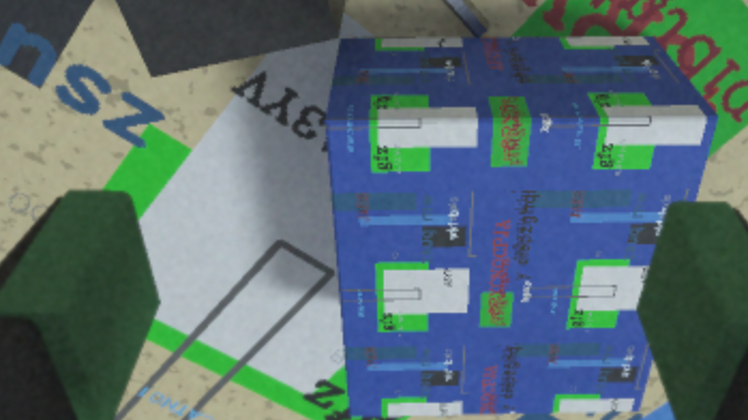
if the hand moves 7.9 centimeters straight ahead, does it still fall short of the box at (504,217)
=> no
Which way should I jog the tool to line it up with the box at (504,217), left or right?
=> It's right for the box at (504,217).
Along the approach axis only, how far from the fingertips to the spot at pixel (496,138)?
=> 5.7 centimeters forward.
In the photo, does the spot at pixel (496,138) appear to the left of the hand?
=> no
